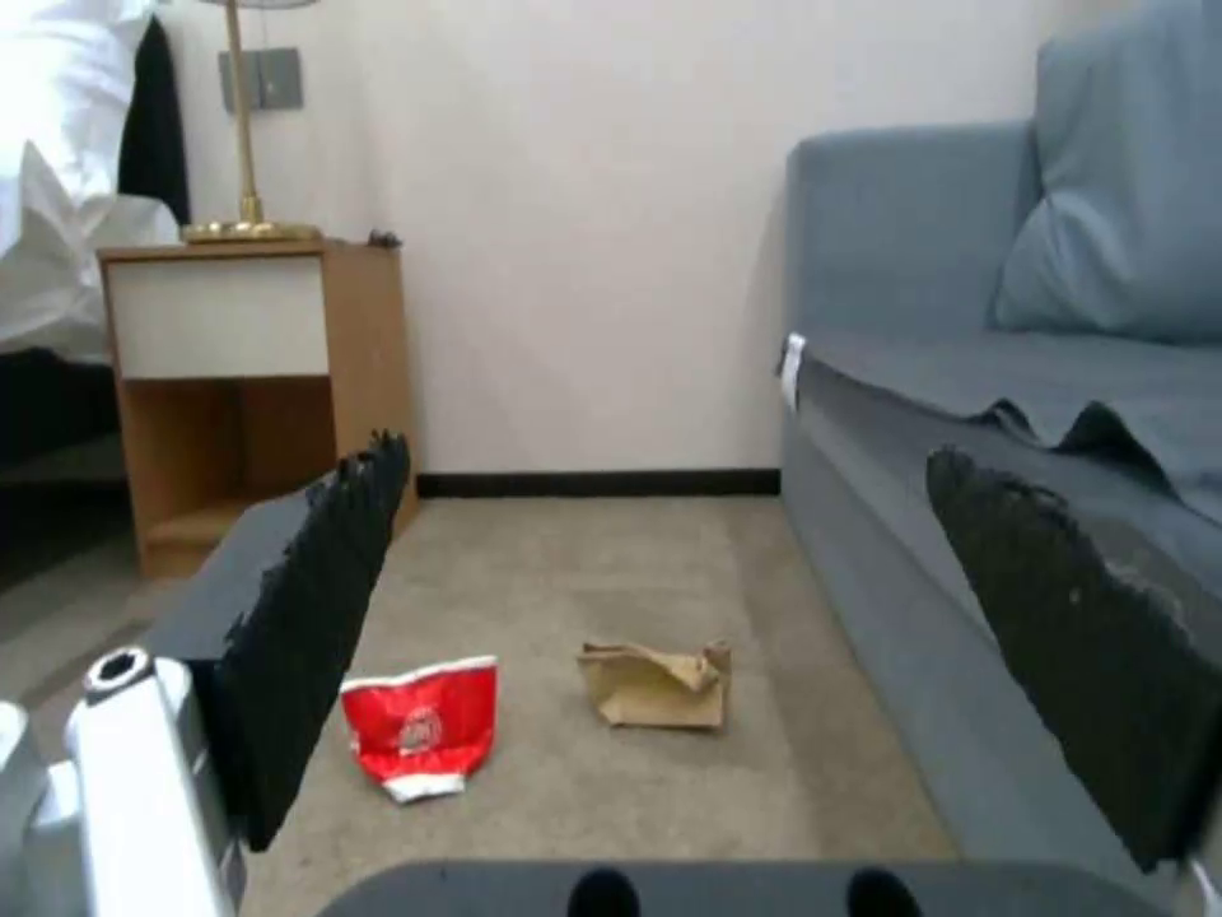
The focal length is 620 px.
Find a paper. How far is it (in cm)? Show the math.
Position in the image: (642, 685)
Edge pixels: (587, 685), (728, 685)
Size in the image = 728 − 587 = 141 px
True size ≈ 17.0 cm
Distance from the camera = focal length × true size / size in the image = 620 × 17.0 / 141 = 74.8 cm
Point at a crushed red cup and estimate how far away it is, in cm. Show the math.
Position in the image: (421, 724)
Edge pixels: (351, 745), (494, 720)
Size in the image = √((494 − 351)² + (745 − 720)²) = 145 px
True size ≈ 15.0 cm
Distance from the camera = focal length × true size / size in the image = 620 × 15.0 / 145 = 64.1 cm
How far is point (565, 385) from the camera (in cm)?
142.4
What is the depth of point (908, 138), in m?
1.153
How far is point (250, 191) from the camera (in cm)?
113.6
